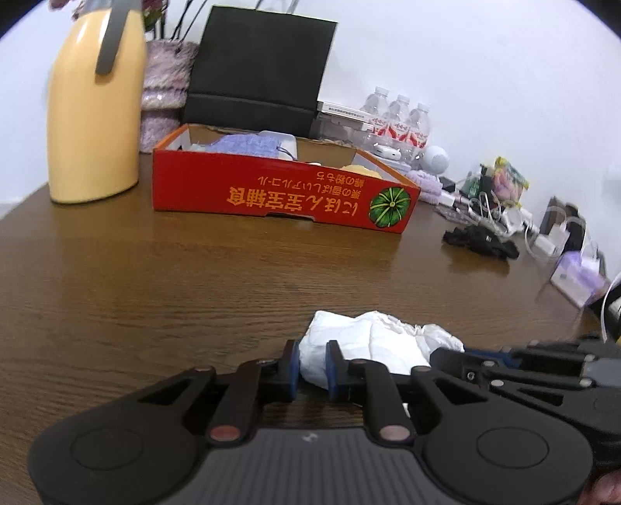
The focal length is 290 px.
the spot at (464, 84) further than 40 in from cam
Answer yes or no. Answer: no
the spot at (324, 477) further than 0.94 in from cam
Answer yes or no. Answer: yes
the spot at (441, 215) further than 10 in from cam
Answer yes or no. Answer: yes
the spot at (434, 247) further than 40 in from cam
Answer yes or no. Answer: no
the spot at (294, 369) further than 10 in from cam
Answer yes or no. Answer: no
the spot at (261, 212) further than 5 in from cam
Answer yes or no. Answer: yes
